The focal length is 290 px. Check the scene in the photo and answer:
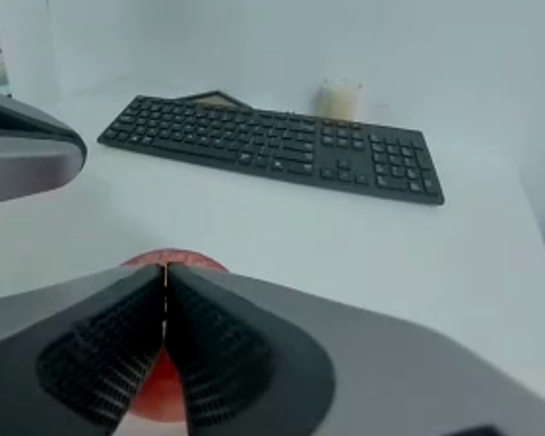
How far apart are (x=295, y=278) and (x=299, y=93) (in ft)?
1.116

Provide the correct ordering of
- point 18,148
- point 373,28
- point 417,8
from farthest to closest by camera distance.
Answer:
point 373,28 → point 417,8 → point 18,148

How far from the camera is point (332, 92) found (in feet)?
1.420

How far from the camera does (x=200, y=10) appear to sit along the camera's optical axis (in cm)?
45.2

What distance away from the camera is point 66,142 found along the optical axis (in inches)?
4.73

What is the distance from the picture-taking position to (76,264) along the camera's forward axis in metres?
0.241

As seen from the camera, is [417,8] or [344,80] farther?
[344,80]

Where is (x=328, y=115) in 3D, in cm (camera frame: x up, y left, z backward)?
(15.3, -9.3, -45.6)

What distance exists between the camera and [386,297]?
0.896ft

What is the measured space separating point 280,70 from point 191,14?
215 mm

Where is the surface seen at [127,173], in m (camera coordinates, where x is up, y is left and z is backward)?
(0.049, 0.177, -0.334)

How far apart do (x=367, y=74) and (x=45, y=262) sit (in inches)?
19.37

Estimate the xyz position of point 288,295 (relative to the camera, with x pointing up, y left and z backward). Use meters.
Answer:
(-0.023, -0.005, -0.095)

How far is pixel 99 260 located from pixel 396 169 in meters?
0.345

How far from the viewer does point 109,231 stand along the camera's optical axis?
0.274 m

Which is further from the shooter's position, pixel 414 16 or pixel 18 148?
pixel 414 16

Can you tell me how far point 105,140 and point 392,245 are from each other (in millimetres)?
374

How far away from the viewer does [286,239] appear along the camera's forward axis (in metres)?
0.304

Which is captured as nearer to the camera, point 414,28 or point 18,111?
point 18,111

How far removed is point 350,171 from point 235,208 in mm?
145

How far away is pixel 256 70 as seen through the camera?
1.623ft

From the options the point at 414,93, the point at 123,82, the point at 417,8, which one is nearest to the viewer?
the point at 417,8

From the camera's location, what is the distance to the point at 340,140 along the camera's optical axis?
1.289 ft
